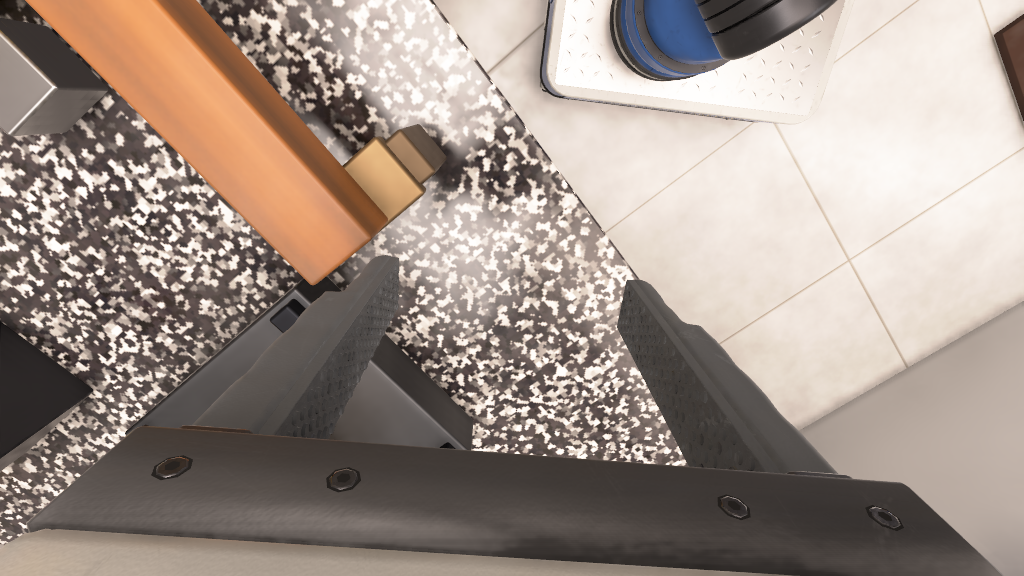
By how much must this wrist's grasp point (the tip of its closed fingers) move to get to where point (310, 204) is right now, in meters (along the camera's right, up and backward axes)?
(-0.081, 0.036, 0.018)

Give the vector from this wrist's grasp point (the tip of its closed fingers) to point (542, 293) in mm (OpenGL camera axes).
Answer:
(21, -1, -109)

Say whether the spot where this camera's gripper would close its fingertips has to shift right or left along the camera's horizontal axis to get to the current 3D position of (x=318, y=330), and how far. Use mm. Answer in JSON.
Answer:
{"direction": "left", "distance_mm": 54}

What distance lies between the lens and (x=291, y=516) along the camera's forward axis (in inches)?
2.42

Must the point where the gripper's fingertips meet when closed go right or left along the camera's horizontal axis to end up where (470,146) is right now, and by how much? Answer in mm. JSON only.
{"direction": "left", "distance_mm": 25}

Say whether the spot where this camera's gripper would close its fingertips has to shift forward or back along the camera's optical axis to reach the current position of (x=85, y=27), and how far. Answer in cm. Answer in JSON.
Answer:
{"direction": "back", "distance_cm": 4.3}

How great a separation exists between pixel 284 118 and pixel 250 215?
1.68 inches

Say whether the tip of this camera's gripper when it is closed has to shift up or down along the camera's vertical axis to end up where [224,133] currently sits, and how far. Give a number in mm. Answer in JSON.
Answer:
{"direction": "up", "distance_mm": 61}

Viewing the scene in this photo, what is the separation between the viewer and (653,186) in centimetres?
122.4

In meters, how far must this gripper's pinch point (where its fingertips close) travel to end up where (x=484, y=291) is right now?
0.109

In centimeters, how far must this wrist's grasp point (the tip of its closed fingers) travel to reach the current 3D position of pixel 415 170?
7.7

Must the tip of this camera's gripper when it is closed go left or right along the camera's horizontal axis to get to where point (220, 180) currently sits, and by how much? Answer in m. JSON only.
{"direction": "left", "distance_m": 0.115}

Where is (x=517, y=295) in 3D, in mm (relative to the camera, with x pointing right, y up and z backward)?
(4, -5, -317)

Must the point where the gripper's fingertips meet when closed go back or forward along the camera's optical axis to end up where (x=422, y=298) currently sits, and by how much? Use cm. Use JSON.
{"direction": "forward", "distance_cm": 10.8}

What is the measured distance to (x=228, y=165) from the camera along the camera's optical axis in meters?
0.184

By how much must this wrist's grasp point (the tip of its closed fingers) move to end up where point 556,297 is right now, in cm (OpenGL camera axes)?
(3.0, -0.4, -11.1)

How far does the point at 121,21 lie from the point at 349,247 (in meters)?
0.108

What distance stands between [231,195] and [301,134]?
0.038 m

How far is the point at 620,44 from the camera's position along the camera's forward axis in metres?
0.799

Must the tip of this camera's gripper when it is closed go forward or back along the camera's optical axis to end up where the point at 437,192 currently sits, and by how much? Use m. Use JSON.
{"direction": "forward", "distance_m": 0.082}
